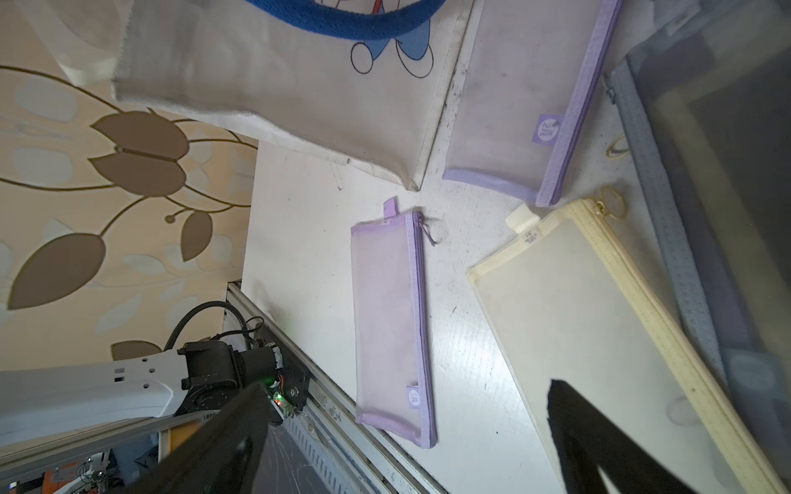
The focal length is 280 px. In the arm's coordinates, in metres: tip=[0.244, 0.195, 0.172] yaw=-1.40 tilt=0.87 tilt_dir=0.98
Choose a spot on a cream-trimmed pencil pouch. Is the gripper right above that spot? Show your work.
Cream-trimmed pencil pouch: at (583, 326)
Where the gripper would land: (539, 327)
Offset right in the picture: about 0.030 m
Offset up in the picture: about 0.005 m
Picture right, in the arm's axes = (cos(yaw), sin(yaw)) = (cos(-1.40), sin(-1.40)) = (0.170, -0.985)
Picture up, in the arm's axes = (-sin(yaw), cos(yaw)) = (0.985, 0.170)
Move = offset right * picture right + offset up * picture up = 0.030 * (0.170, -0.985) + 0.005 * (0.985, 0.170) = (0.010, -0.029) m
Target = tip + move = (0.244, 0.195) + (0.010, -0.029) = (0.254, 0.166) m
Distance to move = sqrt(0.010^2 + (-0.029)^2) = 0.031 m
Lined up (within 0.02 m)? 0.031 >= 0.02, so no
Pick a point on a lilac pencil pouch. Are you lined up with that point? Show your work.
Lilac pencil pouch: at (394, 383)
Where the gripper would land: (539, 327)
Offset right in the picture: about -0.159 m
Offset up in the picture: about -0.079 m
Picture right, in the arm's axes = (cos(yaw), sin(yaw)) = (cos(-1.40), sin(-1.40)) = (0.170, -0.985)
Picture up, in the arm's axes = (-sin(yaw), cos(yaw)) = (0.985, 0.170)
Move = offset right * picture right + offset up * picture up = -0.159 * (0.170, -0.985) + (-0.079) * (0.985, 0.170) = (-0.105, 0.143) m
Target = tip + move = (0.244, 0.195) + (-0.105, 0.143) = (0.139, 0.338) m
Distance to move = sqrt((-0.105)^2 + 0.143^2) = 0.177 m
Lined up (within 0.02 m)? 0.177 >= 0.02, so no
